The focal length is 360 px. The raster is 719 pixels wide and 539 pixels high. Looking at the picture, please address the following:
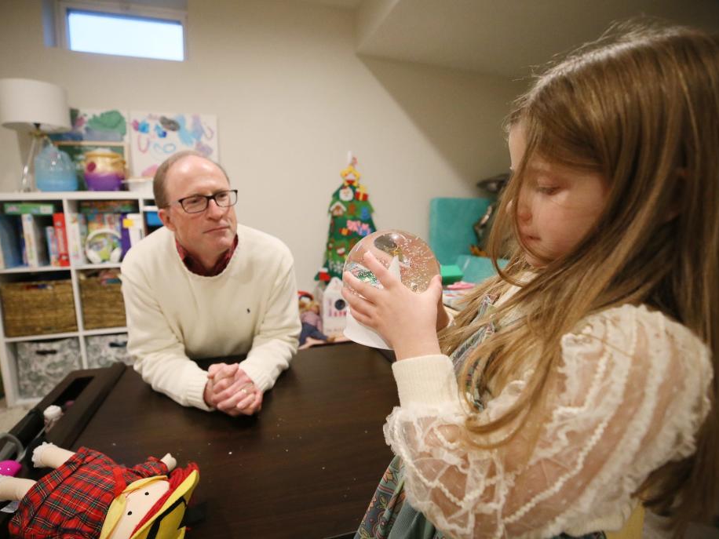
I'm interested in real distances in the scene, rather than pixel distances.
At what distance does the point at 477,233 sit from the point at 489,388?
9.63 feet

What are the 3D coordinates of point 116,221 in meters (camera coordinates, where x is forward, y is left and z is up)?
(2.34, 1.54, 0.30)

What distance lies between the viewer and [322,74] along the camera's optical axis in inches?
114

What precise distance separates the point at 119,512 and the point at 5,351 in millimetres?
2410

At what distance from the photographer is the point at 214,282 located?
4.53ft

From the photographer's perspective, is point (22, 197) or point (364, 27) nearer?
point (22, 197)

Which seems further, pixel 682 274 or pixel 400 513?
pixel 400 513

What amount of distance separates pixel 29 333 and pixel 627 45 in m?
3.04

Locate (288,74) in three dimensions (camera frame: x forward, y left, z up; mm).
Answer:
(2828, 549, 1512)

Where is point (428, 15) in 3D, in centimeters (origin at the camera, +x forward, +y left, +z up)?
(224, -42, 156)

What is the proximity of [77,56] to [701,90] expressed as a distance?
328 cm

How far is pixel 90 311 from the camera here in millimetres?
2312

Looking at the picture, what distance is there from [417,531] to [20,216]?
2.93 meters

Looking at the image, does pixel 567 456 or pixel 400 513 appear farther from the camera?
pixel 400 513

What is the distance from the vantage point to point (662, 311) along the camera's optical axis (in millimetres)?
415

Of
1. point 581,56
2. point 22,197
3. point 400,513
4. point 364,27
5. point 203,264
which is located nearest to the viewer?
point 581,56

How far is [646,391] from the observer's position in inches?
13.7

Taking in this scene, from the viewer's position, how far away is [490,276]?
845mm

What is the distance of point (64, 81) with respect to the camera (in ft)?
8.01

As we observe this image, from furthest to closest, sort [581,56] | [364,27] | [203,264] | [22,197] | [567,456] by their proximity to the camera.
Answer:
[364,27], [22,197], [203,264], [581,56], [567,456]

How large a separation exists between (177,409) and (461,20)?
259 centimetres

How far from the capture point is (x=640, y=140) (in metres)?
0.40

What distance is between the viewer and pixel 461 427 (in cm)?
44
